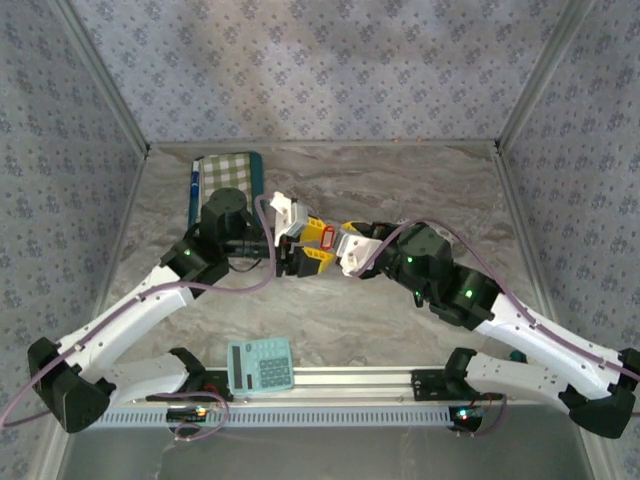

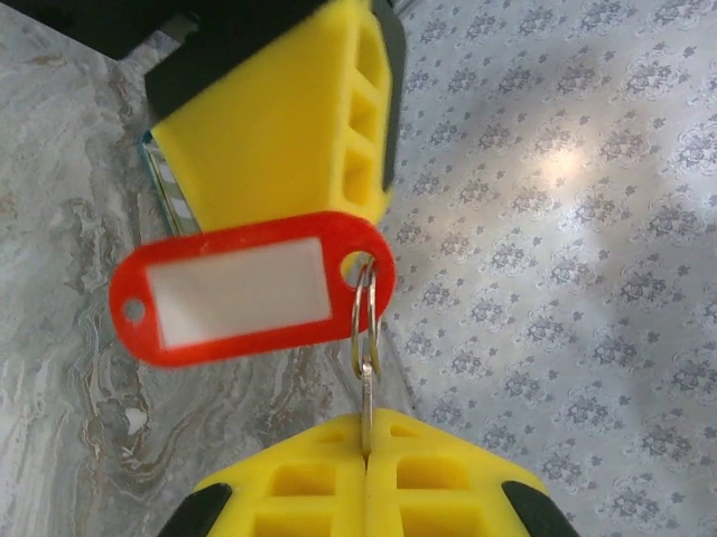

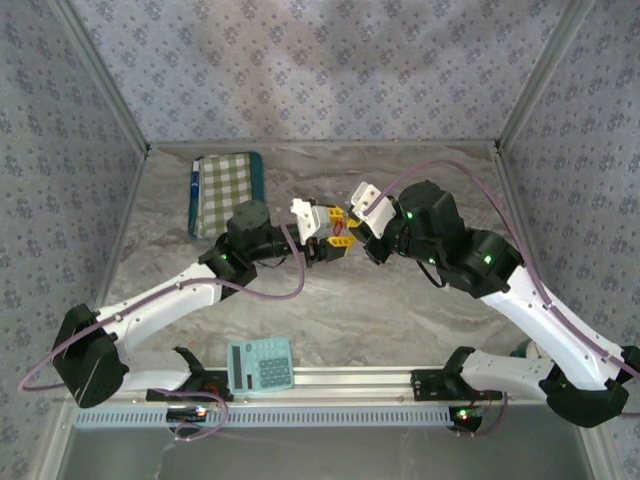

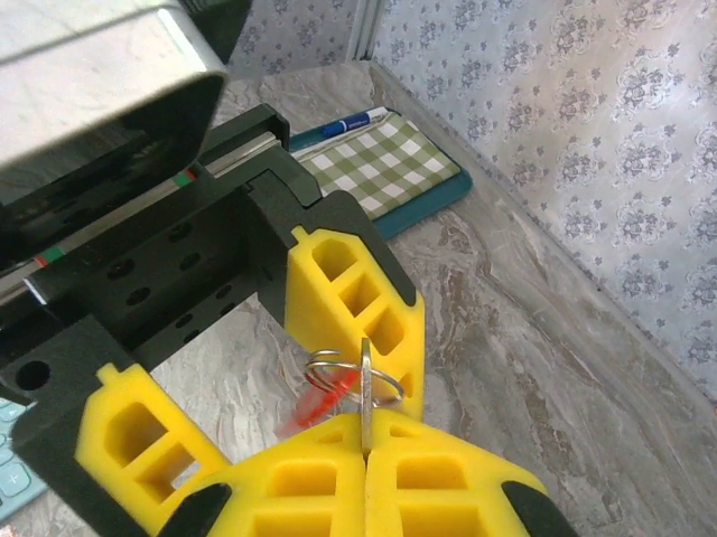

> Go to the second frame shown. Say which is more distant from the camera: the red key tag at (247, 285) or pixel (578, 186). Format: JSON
{"result": "pixel (578, 186)"}
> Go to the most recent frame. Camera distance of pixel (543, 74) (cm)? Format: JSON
{"result_cm": 61.6}
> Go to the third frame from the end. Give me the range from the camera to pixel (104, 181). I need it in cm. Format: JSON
{"result_cm": 46.4}
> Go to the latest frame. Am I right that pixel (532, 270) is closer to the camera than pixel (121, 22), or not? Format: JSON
{"result": false}
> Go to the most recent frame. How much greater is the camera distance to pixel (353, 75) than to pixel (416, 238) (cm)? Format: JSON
{"result_cm": 20.1}
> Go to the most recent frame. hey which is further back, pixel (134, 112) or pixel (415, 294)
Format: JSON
{"result": "pixel (415, 294)"}
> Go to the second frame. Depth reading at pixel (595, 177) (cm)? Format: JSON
{"result_cm": 58.5}
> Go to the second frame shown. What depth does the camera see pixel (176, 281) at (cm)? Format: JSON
{"result_cm": 7.5}
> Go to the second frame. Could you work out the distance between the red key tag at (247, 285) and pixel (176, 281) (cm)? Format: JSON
{"result_cm": 1.2}
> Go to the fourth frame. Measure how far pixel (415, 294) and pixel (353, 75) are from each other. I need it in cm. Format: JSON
{"result_cm": 77.8}
